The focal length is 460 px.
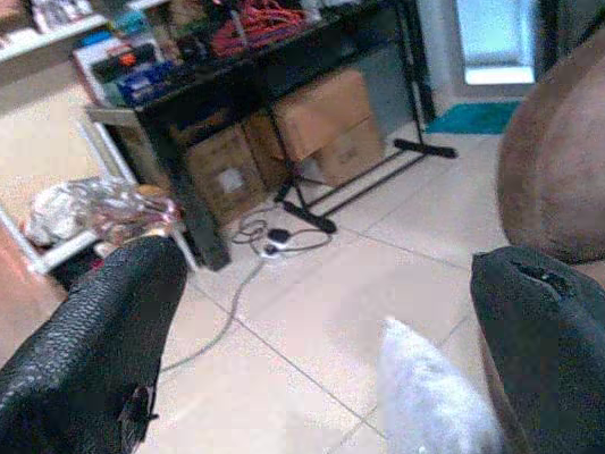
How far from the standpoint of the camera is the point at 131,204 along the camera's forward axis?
153.9 cm

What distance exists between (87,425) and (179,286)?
0.04 metres

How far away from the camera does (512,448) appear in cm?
60.3

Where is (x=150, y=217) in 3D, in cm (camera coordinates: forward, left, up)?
(158.9, 52.8, 3.3)

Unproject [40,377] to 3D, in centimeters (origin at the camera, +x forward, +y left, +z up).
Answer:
(5.7, 3.3, -1.9)

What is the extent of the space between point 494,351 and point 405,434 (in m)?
0.61

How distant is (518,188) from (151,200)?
1.24 metres

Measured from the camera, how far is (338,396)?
113.1 centimetres

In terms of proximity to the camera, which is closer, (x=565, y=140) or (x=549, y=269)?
(x=549, y=269)

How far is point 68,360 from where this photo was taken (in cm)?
6.0

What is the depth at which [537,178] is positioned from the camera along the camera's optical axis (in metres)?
0.70

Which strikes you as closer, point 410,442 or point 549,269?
point 549,269

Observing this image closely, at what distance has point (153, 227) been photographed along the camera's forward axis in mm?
1592

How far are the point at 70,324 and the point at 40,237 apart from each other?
1.99 metres

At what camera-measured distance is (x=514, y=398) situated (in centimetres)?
8.8

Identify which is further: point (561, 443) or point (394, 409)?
point (394, 409)

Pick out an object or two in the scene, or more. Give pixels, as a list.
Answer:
- floor (309, 343)

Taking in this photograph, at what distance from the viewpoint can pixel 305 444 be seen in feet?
3.44
